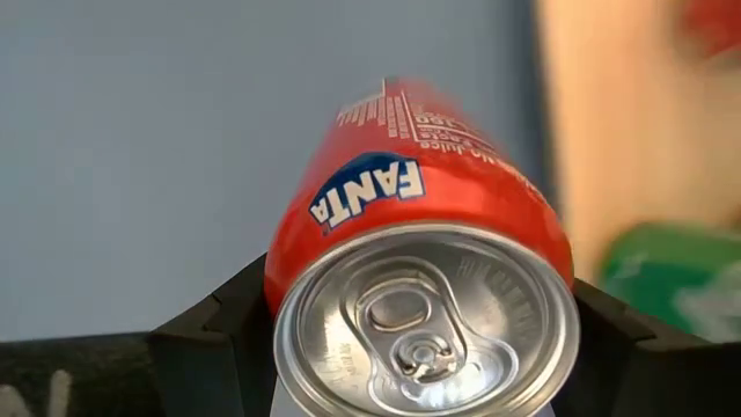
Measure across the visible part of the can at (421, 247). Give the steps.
Actual span ≈ 5.9 cm
Opposite edges: (270, 247), (569, 247)
Span in pixels = 569 − 270 = 299 px
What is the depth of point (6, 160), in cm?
26.0
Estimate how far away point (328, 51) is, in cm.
24.8
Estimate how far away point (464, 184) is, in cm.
6.6
